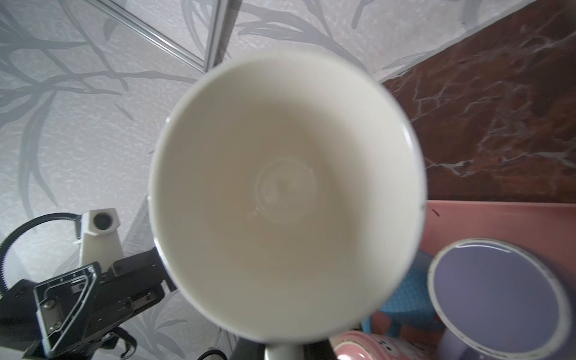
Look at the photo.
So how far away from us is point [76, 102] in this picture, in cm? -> Roughly 59.9 cm
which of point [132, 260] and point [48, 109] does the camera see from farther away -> Point [48, 109]
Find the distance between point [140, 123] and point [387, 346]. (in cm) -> Roughly 80.1 cm
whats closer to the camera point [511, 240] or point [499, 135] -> Point [511, 240]
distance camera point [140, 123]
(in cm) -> Roughly 66.5 cm
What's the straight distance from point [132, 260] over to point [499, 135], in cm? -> Roughly 49.4 cm
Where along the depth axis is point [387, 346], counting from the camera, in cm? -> Roughly 17.6 cm
